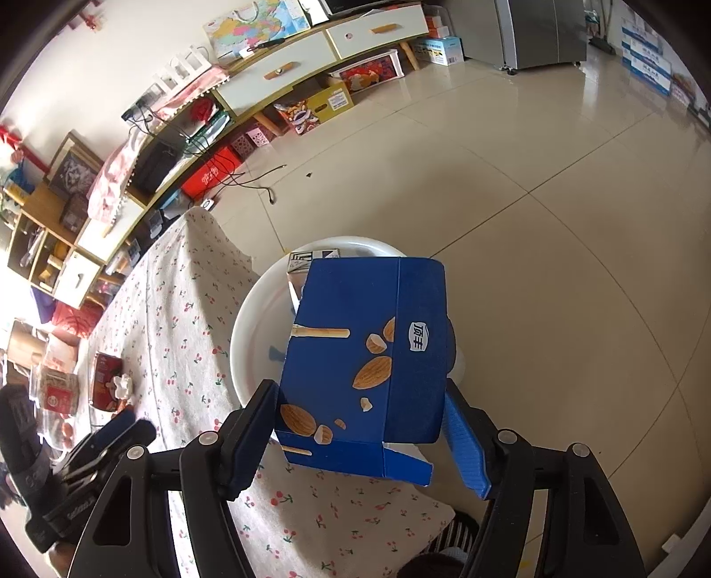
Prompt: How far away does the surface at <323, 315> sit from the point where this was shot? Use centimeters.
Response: Depth: 12.2 centimeters.

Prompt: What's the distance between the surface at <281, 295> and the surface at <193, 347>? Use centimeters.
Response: Somewhere around 11.4 centimeters.

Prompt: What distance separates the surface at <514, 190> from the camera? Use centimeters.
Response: Its depth is about 54.1 centimeters.

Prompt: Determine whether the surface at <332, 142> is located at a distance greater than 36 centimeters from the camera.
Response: yes

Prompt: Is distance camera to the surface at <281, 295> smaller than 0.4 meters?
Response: yes

